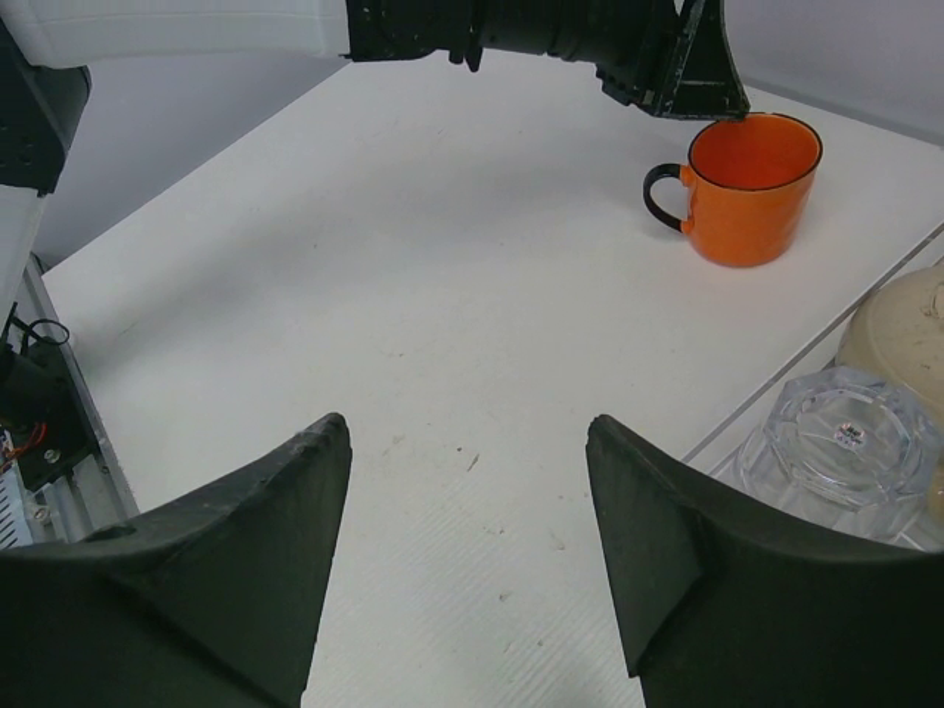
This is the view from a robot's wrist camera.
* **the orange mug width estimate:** 9 cm
